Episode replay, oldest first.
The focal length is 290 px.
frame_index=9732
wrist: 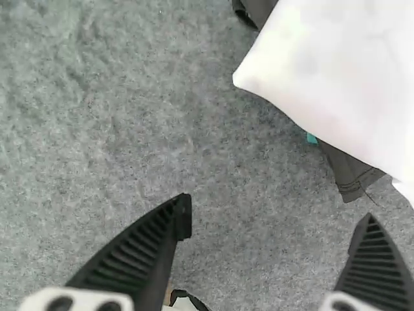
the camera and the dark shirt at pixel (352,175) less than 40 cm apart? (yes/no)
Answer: Yes.
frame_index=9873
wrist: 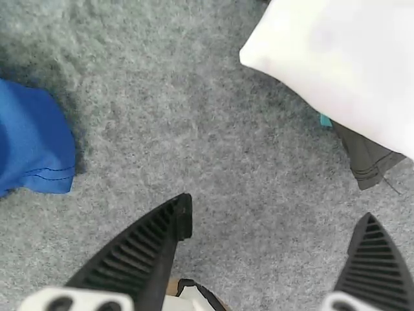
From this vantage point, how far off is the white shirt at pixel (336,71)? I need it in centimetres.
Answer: 12.3 cm.
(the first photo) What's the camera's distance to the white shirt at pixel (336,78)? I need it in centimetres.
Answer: 13.5 cm.
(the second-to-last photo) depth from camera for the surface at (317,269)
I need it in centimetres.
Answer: 24.2 cm.
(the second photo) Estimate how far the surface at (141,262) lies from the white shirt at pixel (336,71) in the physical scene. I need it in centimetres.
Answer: 10.5 cm.
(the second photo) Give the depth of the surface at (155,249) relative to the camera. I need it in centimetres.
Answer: 9.2 cm.
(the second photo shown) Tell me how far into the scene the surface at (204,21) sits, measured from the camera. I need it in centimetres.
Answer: 17.7 cm.
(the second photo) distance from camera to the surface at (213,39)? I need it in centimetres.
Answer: 18.0 cm.
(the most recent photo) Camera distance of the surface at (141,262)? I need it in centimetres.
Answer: 8.6 cm.
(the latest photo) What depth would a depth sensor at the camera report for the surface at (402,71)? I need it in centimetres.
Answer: 12.1 cm.
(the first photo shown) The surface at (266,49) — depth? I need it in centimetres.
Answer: 13.7 cm.
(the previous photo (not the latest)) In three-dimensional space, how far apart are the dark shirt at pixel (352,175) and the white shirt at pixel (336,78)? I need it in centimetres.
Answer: 6.7 cm.
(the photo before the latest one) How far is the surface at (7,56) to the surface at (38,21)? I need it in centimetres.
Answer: 3.1 cm.
